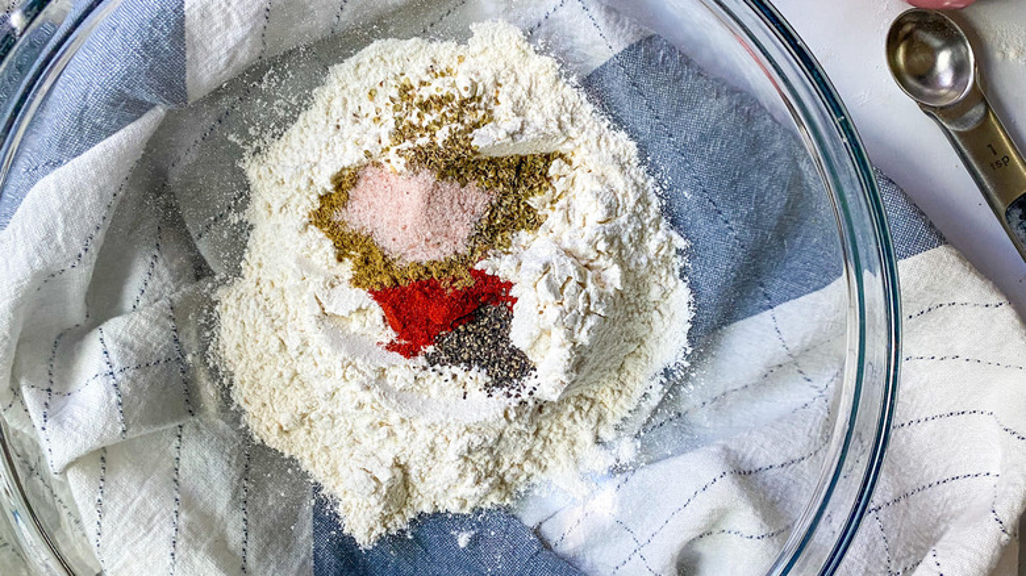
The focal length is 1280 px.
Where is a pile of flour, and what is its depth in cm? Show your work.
Position in the image: (553, 272)
Edge pixels: (316, 478), (592, 107)
Size in the image = sqrt((592 - 316)^2 + (478 - 107)^2) = 462 px
Real size ≈ 13.7 cm
Depth = focal length * real size / size in the image = 1280 * 13.7 / 462 = 38.0 cm
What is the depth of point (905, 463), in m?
0.383
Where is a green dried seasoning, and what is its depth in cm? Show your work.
Position in the image: (445, 167)
Edge pixels: (337, 257), (558, 154)
Size in the image = sqrt((558 - 337)^2 + (257 - 154)^2) = 244 px
Real size ≈ 7.2 cm
Depth = focal length * real size / size in the image = 1280 * 7.2 / 244 = 37.8 cm
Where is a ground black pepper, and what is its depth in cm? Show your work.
Position in the image: (486, 351)
Edge pixels: (450, 332), (526, 376)
Size in the image = sqrt((526 - 450)^2 + (376 - 332)^2) = 88 px
Real size ≈ 2.6 cm
Depth = focal length * real size / size in the image = 1280 * 2.6 / 88 = 37.8 cm
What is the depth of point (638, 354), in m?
0.390
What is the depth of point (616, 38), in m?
0.381
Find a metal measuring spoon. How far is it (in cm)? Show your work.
Position in the image: (960, 109)
Edge pixels: (905, 12), (1024, 259)
Size in the image = sqrt((1024 - 905)^2 + (259 - 12)^2) = 274 px
Real size ≈ 8.2 cm
Depth = focal length * real size / size in the image = 1280 * 8.2 / 274 = 38.3 cm
